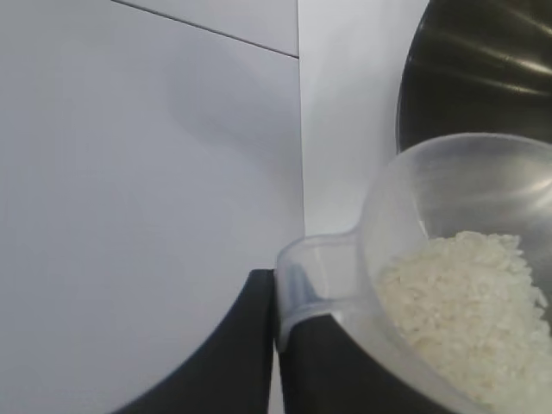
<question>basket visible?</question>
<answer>No</answer>
<question>What depth does the camera see the point at <313, 184> at? Report lengths in metres. Leave out the unit.</question>
<answer>0.461</answer>
<question>What's the 3D distance the point at <429, 65> to the point at <323, 349>? Report lengths in metres. Leave out the unit.</question>
<answer>0.232</answer>
<question>Give the pixel coordinates of any container.</question>
<answer><483, 77></answer>
